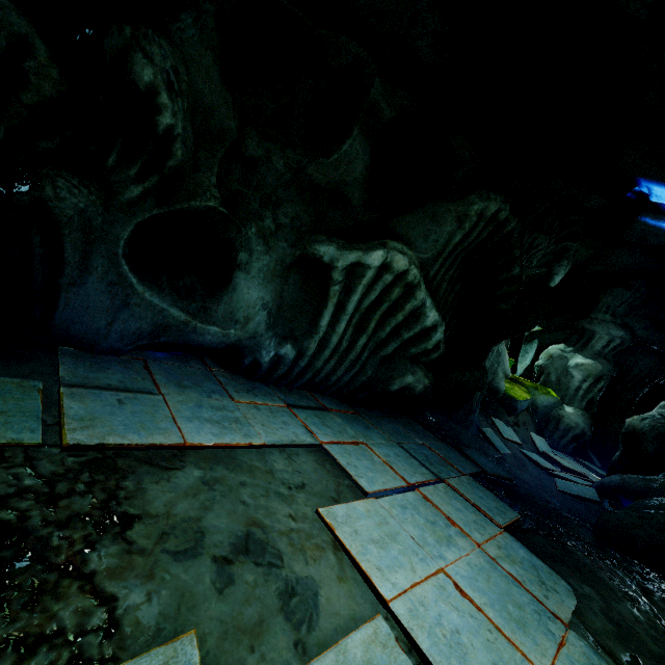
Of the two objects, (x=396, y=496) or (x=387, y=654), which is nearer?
(x=387, y=654)

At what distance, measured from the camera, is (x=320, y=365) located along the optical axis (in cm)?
481

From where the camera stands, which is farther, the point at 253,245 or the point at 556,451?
the point at 556,451

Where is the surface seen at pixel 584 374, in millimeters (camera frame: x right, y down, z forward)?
(8709, 1454, 11492)

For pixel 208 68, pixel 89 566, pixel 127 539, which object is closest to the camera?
pixel 89 566

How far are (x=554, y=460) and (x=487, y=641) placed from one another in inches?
364

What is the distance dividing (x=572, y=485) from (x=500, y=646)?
7300 millimetres

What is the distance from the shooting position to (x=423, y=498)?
3.73 metres

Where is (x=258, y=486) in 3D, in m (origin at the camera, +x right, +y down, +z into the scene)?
(-0.60, 1.25, 2.69)

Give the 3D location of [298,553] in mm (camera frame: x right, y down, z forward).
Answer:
(-228, 1489, 2242)

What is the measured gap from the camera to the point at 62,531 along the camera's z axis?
5.55ft

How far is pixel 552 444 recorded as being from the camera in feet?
37.0

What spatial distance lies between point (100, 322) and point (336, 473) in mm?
2843

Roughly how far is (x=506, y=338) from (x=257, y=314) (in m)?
4.71

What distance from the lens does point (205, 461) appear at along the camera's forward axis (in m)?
2.68

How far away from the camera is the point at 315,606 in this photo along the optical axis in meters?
1.96

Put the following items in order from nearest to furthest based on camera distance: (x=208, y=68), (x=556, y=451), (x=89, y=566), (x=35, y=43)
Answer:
(x=89, y=566) < (x=35, y=43) < (x=208, y=68) < (x=556, y=451)

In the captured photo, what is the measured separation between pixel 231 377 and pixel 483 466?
4609 millimetres

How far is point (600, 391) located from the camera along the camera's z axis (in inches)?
455

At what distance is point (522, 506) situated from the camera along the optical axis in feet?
16.3

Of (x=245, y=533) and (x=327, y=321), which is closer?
(x=245, y=533)

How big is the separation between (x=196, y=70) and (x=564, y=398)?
13.8 metres

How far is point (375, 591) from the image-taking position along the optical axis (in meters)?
2.21
